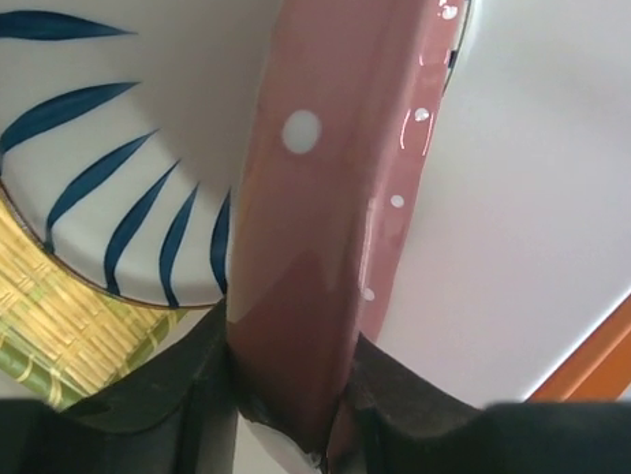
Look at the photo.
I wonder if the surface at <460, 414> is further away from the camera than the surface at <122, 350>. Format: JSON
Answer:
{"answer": false}
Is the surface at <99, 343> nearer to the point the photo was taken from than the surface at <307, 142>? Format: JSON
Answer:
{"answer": false}
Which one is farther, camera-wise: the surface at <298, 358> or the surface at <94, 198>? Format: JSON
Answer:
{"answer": "surface at <94, 198>"}
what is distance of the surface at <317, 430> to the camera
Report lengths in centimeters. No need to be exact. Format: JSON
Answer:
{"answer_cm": 11}
